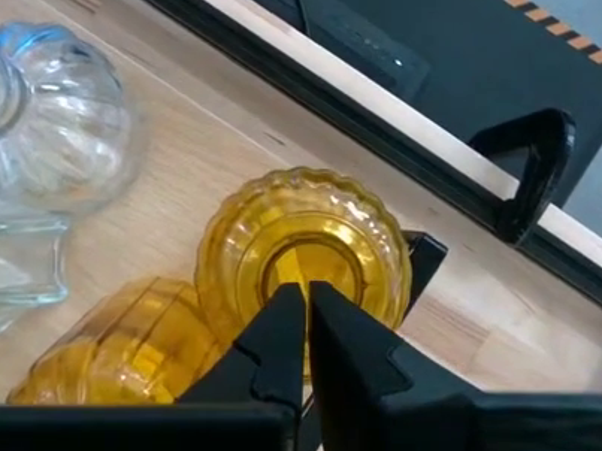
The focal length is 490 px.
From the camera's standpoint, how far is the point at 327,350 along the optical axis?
0.265 ft

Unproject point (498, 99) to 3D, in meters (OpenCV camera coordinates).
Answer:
(0.481, -0.311, 1.236)

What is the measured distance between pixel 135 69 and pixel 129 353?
0.425ft

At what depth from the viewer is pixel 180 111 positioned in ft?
0.666

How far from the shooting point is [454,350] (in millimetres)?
370

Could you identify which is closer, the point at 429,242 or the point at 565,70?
the point at 429,242

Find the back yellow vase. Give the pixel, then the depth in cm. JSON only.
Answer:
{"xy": [302, 250], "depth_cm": 12.3}

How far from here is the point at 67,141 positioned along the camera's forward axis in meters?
0.148

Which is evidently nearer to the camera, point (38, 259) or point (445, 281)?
point (38, 259)

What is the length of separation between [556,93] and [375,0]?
506 mm

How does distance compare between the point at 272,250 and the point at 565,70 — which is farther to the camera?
the point at 565,70

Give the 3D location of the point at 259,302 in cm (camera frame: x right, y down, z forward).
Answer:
(-1.1, 1.9, 12.1)

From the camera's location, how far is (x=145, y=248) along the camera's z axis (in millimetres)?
202

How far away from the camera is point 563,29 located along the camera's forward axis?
1.269 metres

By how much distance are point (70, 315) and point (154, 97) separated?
0.328 ft

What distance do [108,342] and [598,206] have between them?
1423 millimetres

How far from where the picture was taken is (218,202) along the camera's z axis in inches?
8.07

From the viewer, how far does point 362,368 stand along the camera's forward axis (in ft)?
0.223
